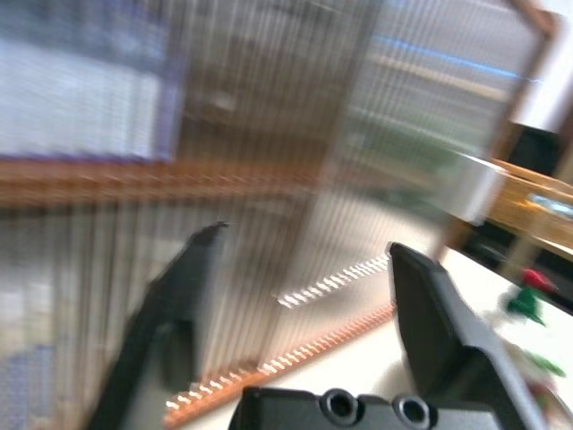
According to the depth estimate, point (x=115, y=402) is 6.1cm from the camera.
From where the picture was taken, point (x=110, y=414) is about 6.0cm away.
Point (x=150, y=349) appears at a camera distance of 7.0cm.
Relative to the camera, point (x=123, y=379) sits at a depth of 6.5cm.
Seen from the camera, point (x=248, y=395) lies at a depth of 6.5cm.
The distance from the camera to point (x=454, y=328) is 7.9cm.
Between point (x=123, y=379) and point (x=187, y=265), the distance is 2.9cm.
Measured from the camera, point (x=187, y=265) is 8.7cm away.
